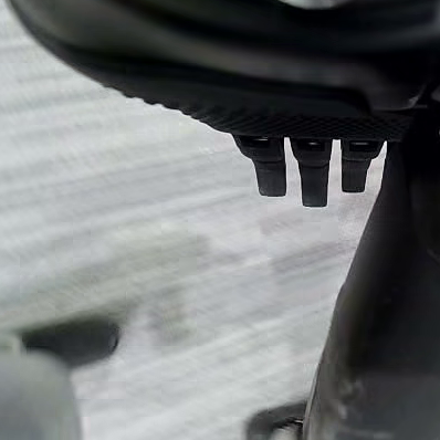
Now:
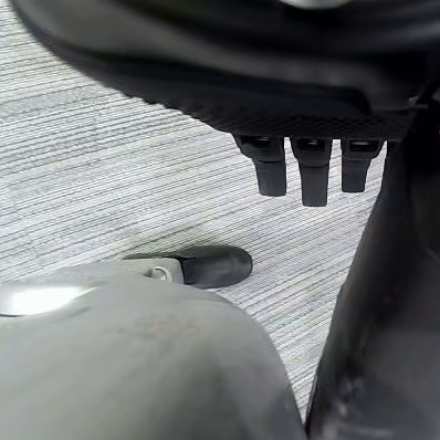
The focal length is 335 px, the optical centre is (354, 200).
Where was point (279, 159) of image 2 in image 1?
on the gripper
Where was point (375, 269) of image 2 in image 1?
on the gripper
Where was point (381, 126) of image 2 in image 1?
on the gripper
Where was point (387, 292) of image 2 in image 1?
on the gripper
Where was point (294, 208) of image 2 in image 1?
out of view
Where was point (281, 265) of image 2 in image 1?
out of view
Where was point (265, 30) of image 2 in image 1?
on the gripper
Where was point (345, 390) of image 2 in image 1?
on the gripper
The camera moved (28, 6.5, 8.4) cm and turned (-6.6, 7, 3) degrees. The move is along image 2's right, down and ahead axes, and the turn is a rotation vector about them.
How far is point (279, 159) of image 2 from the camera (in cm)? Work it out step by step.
In image 1: it moves with the camera, so can't triangulate
Depth ≈ 14.0 cm
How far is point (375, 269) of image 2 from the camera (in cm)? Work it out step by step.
In image 1: it moves with the camera, so can't triangulate
Depth ≈ 8.3 cm
